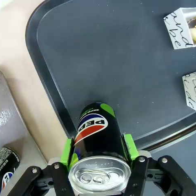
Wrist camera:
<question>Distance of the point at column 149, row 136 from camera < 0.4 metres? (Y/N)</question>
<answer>Y</answer>
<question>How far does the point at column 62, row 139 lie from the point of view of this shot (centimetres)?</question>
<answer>23 centimetres</answer>
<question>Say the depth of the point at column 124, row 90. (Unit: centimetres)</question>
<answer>21 centimetres</answer>
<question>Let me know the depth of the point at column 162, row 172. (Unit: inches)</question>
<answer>4 inches</answer>
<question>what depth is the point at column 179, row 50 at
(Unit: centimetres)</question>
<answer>21 centimetres</answer>
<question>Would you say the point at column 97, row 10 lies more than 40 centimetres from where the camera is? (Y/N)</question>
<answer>N</answer>
